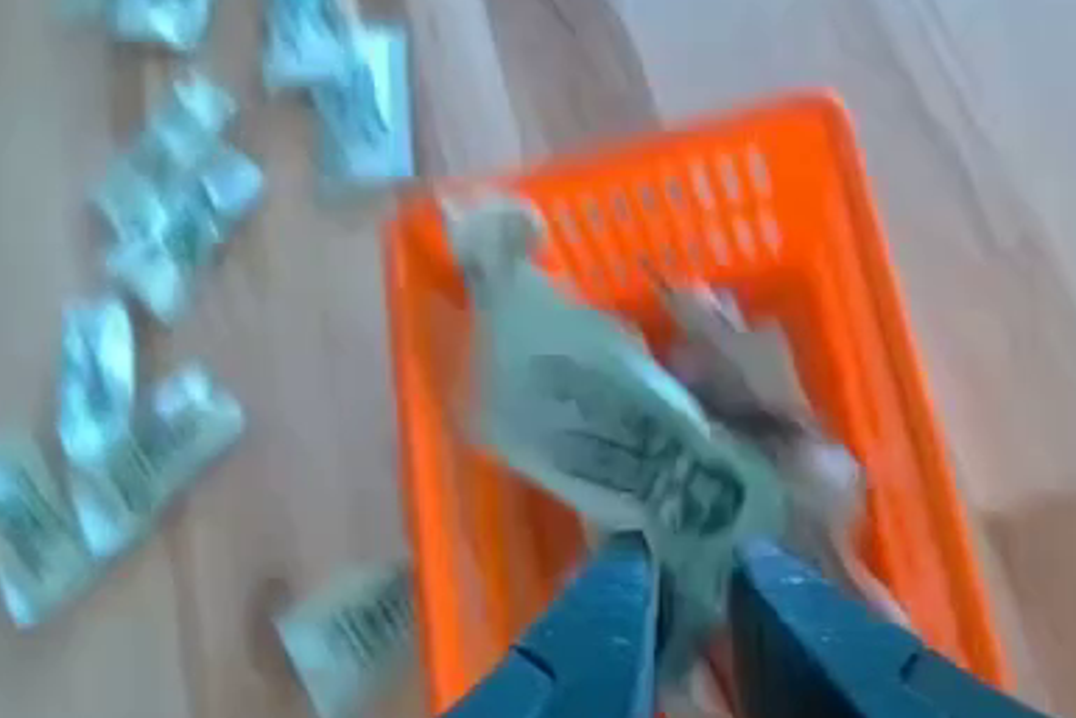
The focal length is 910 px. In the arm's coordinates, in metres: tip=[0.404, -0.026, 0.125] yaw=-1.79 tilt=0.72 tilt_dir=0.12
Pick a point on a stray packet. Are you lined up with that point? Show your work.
Stray packet: at (347, 629)
Going straight down, the gripper lands at: (801, 646)
Offset right in the image ≈ -0.125 m
Offset up in the image ≈ 0.006 m
Image right, in the arm's axes = (cos(yaw), sin(yaw)) = (cos(-1.79), sin(-1.79)) = (-0.217, -0.976)
Image up, in the arm's axes = (-sin(yaw), cos(yaw)) = (0.976, -0.217)
Move = offset right * image right + offset up * image up = -0.125 * (-0.217, -0.976) + 0.006 * (0.976, -0.217) = (0.033, 0.121) m
Goal = tip + move = (0.404, -0.026) + (0.033, 0.121) = (0.437, 0.095) m
Length of the move = sqrt(0.033^2 + 0.121^2) = 0.125 m
Lined up (within 0.02 m)? 0.125 >= 0.02, so no
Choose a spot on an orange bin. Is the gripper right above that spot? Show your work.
Orange bin: at (725, 202)
Going straight down, the gripper lands at: (801, 646)
Offset right in the image ≈ -0.009 m
Offset up in the image ≈ 0.107 m
Image right, in the arm's axes = (cos(yaw), sin(yaw)) = (cos(-1.79), sin(-1.79)) = (-0.217, -0.976)
Image up, in the arm's axes = (-sin(yaw), cos(yaw)) = (0.976, -0.217)
Move = offset right * image right + offset up * image up = -0.009 * (-0.217, -0.976) + 0.107 * (0.976, -0.217) = (0.106, -0.014) m
Goal = tip + move = (0.404, -0.026) + (0.106, -0.014) = (0.510, -0.040) m
Length of the move = sqrt(0.106^2 + (-0.014)^2) = 0.107 m
Lined up (within 0.02 m)? 0.107 >= 0.02, so no
